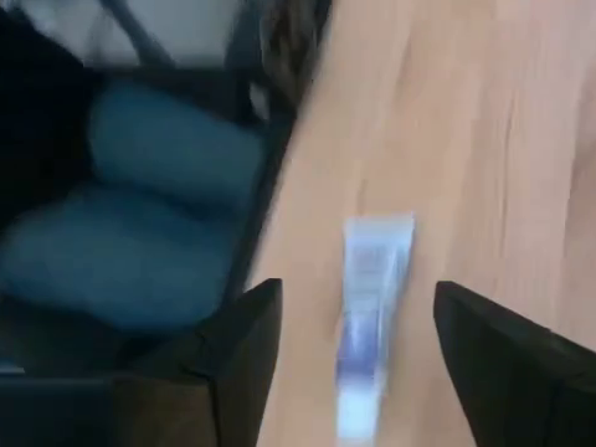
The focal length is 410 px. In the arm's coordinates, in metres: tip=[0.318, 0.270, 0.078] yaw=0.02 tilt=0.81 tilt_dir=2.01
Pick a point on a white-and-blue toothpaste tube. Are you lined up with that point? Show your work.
White-and-blue toothpaste tube: pixel (368, 316)
Where the gripper would land, going straight down: (428, 330)
Error right in the picture ≈ -0.023 m
Error up in the picture ≈ 0.004 m
Picture right, in the arm's axes = (cos(yaw), sin(yaw)) = (cos(0.02), sin(0.02)) = (1.000, 0.020)
Picture up, in the arm's axes = (-sin(yaw), cos(yaw)) = (-0.020, 1.000)
Move = error right · picture right + error up · picture up = -0.023 · (1.000, 0.020) + 0.004 · (-0.020, 1.000) = (-0.023, 0.004) m
Goal = tip + move = (0.318, 0.270) + (-0.023, 0.004) = (0.295, 0.274) m
Length of the move = √((-0.023)² + 0.004²) = 0.023 m
Lined up (within 0.02 m)? 0.023 ≥ 0.02, so no
